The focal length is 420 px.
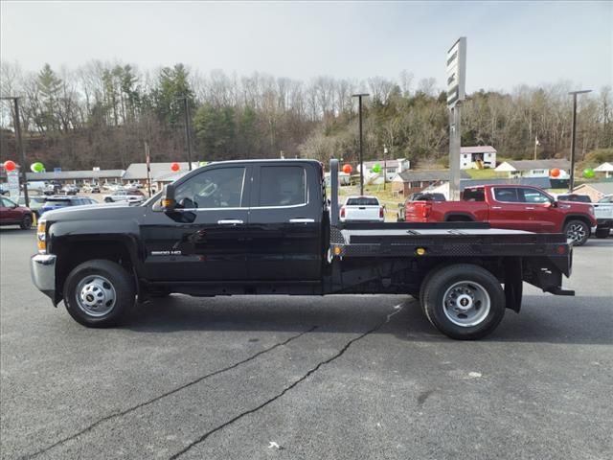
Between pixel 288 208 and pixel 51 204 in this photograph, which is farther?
pixel 51 204

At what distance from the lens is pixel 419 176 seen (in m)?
60.0

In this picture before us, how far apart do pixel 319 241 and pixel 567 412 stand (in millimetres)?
2811

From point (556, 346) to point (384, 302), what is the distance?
2.37 metres

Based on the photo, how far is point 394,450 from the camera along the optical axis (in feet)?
8.68

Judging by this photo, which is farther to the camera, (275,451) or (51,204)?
(51,204)

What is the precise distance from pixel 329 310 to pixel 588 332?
314 cm

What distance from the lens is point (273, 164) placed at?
5094mm

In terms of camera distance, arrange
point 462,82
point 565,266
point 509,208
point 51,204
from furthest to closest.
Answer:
point 51,204
point 462,82
point 509,208
point 565,266

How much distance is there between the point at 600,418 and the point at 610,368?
1110 millimetres

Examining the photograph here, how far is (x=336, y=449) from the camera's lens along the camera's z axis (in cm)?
266

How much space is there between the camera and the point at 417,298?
5887mm

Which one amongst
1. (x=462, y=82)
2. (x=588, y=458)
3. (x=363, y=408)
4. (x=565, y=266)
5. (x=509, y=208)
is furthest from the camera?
(x=462, y=82)

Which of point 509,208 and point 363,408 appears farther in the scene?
point 509,208

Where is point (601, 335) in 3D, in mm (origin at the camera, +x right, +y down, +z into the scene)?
(3370, 1207, 4758)

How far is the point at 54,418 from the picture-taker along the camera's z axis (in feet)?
10.2

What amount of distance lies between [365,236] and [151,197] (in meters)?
2.62

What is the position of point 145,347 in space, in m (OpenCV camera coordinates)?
(-1.75, 1.28, 4.54)

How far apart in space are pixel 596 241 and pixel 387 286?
13073mm

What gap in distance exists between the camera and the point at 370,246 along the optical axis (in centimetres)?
466

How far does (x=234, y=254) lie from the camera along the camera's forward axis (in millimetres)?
4941

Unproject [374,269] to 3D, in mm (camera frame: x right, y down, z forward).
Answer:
(797, 469, 4922)

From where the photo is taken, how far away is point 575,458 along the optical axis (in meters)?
2.55
